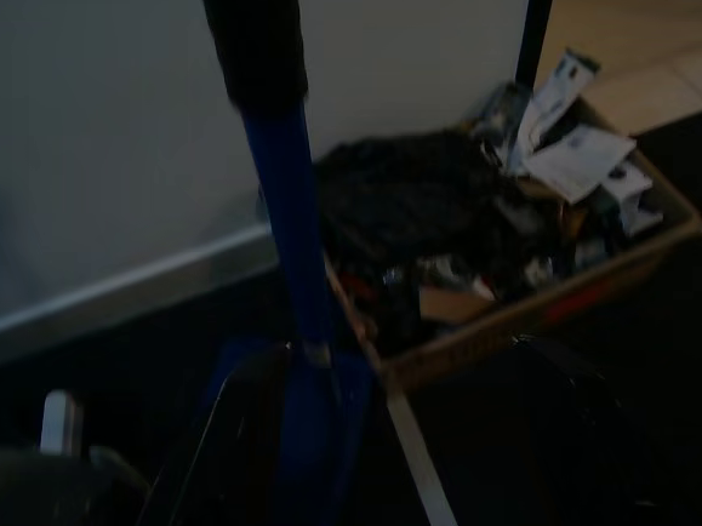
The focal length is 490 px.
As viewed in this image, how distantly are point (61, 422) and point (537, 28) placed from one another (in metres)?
0.805

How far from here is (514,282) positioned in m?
0.639

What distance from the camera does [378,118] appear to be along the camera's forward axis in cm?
66.2

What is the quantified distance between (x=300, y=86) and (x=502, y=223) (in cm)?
50.9

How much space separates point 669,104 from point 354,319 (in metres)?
0.719

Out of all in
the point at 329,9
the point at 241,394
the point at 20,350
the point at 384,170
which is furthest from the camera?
the point at 20,350

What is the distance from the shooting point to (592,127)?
2.211 ft

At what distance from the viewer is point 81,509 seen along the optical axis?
37.0cm

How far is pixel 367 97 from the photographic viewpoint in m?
0.630

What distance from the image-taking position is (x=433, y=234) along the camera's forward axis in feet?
1.915

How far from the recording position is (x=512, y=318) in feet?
1.822

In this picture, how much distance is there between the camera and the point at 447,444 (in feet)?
2.085

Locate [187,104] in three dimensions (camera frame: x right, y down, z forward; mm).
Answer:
(-184, -177, 555)

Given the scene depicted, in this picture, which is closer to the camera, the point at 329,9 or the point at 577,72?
the point at 329,9

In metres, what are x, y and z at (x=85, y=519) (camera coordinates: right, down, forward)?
(-0.200, 0.193, 0.371)

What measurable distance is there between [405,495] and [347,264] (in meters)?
0.301

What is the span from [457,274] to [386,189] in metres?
0.146

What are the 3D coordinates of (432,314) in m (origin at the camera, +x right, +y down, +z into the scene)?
(0.095, 0.061, 0.573)

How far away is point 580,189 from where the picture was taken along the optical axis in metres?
0.623

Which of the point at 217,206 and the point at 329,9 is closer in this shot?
the point at 329,9

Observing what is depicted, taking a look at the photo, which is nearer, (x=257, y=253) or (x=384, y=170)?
(x=384, y=170)

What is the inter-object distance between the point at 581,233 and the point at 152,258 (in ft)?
1.973

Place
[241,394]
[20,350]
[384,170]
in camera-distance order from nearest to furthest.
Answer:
[241,394] < [384,170] < [20,350]
